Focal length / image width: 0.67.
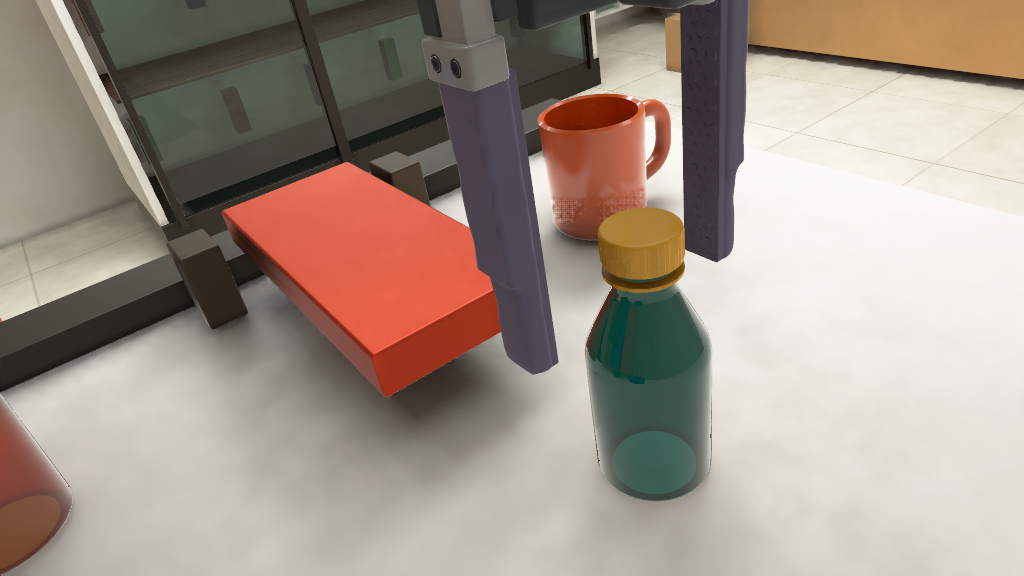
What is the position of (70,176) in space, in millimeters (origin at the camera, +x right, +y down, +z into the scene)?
(-1844, -466, 2883)

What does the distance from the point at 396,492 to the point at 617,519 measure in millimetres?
94

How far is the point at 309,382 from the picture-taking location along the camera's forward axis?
0.366 metres

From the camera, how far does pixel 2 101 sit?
265.8 cm

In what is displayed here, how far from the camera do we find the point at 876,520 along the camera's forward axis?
0.815ft

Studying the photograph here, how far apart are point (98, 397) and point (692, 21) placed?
361 mm

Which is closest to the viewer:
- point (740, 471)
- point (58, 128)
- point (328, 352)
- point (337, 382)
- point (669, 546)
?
point (669, 546)

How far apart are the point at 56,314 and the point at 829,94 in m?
3.017

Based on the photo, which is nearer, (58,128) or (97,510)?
(97,510)

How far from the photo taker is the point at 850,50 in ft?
9.951

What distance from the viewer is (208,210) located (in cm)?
250.5

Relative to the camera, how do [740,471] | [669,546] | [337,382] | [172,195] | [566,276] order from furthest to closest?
1. [172,195]
2. [566,276]
3. [337,382]
4. [740,471]
5. [669,546]

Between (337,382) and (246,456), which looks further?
(337,382)

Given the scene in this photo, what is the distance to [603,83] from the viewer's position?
11.225 feet

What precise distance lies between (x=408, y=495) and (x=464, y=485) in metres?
0.024

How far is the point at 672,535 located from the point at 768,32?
353.1cm

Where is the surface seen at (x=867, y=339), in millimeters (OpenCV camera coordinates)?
(169, 24, 328)

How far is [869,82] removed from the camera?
9.510 ft

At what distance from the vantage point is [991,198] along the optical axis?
2008 mm

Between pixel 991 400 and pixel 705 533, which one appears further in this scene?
pixel 991 400

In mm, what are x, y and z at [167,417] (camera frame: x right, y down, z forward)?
(-180, 68, 360)

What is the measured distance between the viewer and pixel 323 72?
254.7cm

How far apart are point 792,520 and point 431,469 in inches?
5.77
